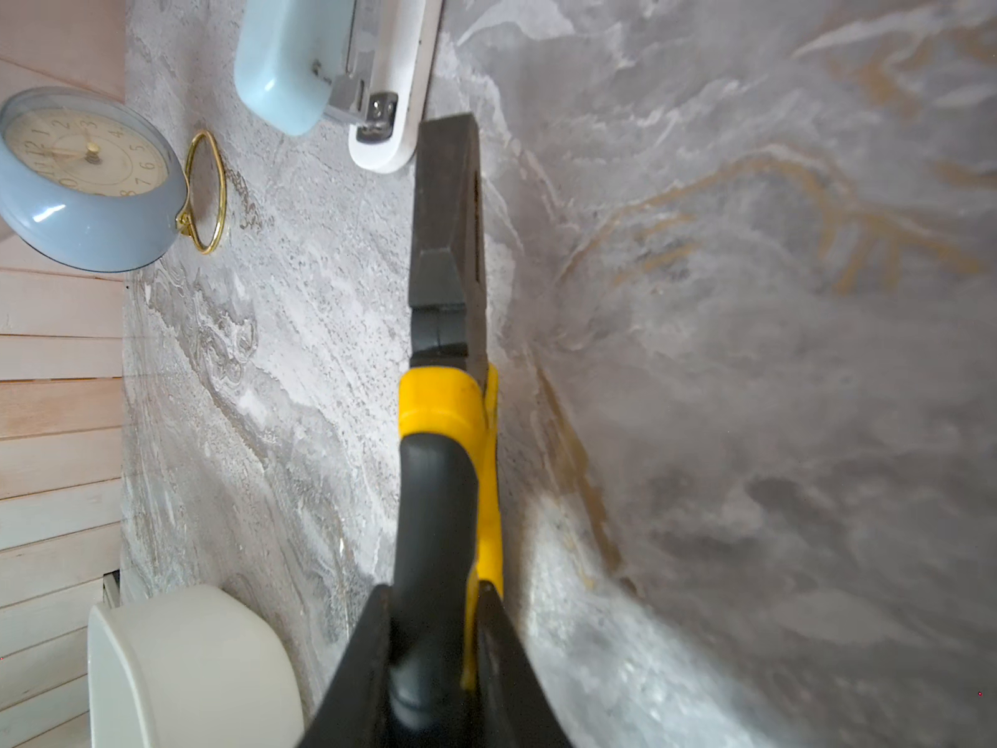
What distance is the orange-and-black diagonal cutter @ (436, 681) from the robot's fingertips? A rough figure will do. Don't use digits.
three centimetres
